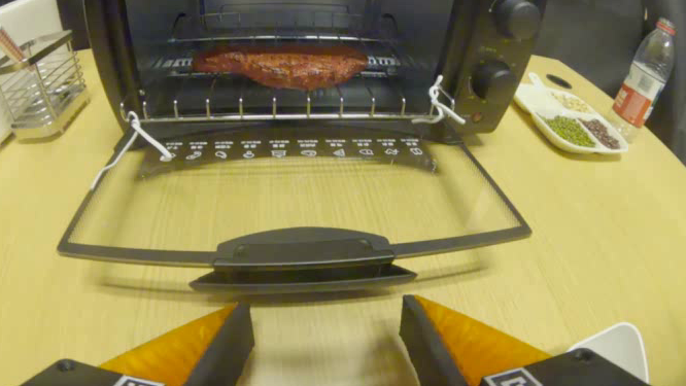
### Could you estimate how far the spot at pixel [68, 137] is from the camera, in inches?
Depth: 11 in.

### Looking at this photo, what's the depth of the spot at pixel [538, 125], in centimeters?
That's 35 cm.

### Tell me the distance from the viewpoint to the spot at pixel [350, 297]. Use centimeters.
19 cm, roughly.

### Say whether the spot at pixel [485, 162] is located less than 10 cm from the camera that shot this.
no

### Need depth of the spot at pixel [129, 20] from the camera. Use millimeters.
It's 176 mm away.

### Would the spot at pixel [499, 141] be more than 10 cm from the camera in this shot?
yes

